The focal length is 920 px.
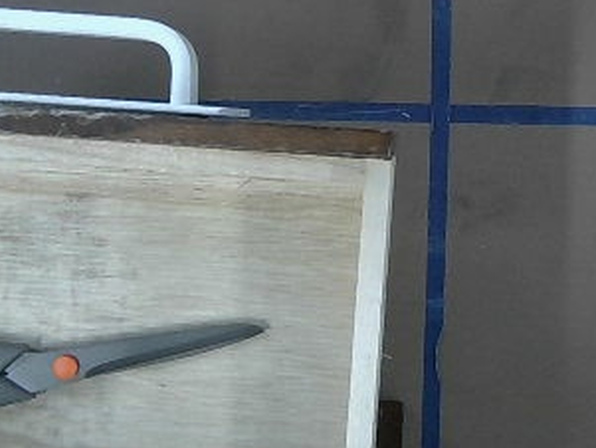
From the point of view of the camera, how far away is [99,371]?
1.260ft

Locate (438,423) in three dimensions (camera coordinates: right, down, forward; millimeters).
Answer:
(78, 111, 512)

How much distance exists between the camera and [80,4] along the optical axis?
49.2 centimetres

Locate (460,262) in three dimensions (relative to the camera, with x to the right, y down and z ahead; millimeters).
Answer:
(87, 21, 491)

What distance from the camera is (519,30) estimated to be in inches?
18.12

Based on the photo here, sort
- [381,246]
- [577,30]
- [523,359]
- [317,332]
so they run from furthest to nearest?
[523,359]
[577,30]
[317,332]
[381,246]

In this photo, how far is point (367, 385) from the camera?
33.8cm

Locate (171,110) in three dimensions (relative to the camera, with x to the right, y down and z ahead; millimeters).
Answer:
(-45, -41, 336)

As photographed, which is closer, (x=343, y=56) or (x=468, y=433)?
(x=343, y=56)

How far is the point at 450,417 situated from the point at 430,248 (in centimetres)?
9.7

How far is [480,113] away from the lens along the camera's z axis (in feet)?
1.550

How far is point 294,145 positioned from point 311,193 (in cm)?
6.5

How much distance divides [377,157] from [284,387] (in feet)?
0.389

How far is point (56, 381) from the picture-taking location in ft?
1.272

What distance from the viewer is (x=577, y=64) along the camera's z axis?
0.459m

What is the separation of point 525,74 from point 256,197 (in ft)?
0.574

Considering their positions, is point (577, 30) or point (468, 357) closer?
point (577, 30)

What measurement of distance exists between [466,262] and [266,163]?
201mm

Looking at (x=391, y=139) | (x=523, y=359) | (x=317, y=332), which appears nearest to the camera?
(x=391, y=139)

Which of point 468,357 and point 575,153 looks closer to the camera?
point 575,153

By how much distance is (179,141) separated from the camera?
31.2 cm

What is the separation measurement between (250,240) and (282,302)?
0.028m

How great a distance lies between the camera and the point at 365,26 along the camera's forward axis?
1.548 ft
